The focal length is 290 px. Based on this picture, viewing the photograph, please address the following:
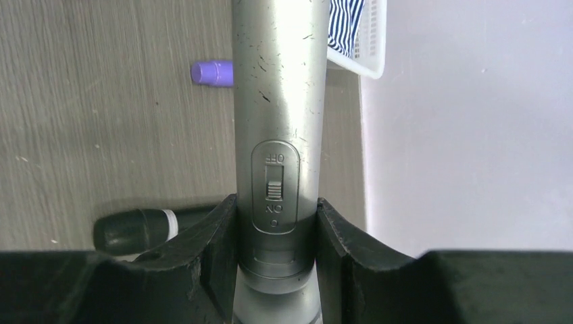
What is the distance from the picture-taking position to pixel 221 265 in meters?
0.093

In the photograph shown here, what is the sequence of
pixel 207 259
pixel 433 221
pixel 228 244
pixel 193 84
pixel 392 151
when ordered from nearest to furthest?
pixel 207 259 → pixel 228 244 → pixel 193 84 → pixel 433 221 → pixel 392 151

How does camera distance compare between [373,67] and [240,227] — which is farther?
[373,67]

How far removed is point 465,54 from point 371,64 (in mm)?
195

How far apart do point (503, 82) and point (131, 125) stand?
23.47 inches

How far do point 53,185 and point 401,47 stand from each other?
64.3cm

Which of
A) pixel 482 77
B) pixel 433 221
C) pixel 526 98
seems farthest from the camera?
pixel 433 221

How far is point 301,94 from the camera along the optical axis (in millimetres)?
98

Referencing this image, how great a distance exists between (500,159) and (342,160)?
285 millimetres

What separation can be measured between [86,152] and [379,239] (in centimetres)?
63.3

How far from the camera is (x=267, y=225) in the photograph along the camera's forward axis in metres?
0.111

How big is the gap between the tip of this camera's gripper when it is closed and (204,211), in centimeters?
22.3

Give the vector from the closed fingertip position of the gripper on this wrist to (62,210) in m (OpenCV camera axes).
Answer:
(-0.202, 0.024, 0.120)

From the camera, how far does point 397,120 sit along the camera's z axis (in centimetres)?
64.3

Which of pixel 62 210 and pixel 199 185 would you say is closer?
pixel 62 210

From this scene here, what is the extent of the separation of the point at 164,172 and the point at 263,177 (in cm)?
26.8

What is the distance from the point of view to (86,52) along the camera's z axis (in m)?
0.281

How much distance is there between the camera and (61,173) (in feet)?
0.881

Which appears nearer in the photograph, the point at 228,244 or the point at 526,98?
the point at 228,244

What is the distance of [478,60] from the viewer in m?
0.531

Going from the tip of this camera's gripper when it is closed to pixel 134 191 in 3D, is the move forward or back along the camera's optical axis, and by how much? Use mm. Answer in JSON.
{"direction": "forward", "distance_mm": 165}

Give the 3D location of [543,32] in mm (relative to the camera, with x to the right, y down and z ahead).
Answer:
(422, -215, 468)

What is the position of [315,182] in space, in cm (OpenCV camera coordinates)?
(1.3, 0.7, 11.5)

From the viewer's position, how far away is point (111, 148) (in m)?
0.299

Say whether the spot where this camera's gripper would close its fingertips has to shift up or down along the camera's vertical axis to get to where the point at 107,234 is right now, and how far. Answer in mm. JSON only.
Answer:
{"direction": "down", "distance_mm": 45}

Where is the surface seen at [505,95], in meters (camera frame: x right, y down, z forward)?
(0.392, -0.124, 0.510)

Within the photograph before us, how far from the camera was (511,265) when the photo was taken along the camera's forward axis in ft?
0.106
